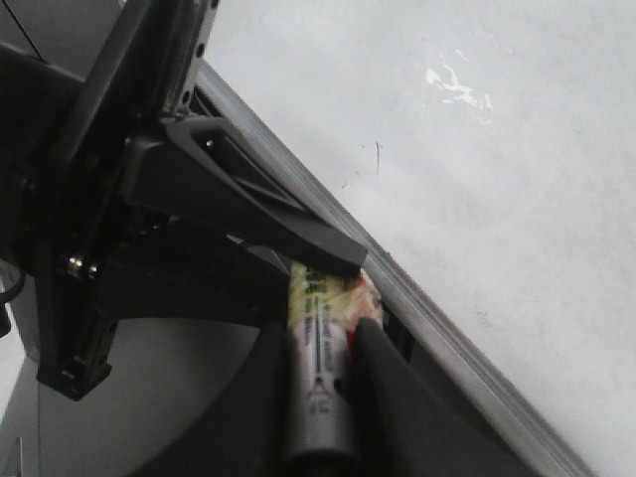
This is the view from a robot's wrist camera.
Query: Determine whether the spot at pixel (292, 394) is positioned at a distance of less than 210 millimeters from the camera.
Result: Yes.
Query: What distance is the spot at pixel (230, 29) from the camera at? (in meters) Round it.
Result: 0.36 meters.
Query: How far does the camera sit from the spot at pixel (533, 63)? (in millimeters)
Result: 211 millimeters.
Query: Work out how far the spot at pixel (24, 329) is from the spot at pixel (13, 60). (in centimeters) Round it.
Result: 36 centimeters.
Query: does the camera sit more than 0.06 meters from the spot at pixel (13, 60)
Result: Yes.
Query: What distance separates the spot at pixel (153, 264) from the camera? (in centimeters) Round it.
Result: 15 centimeters.
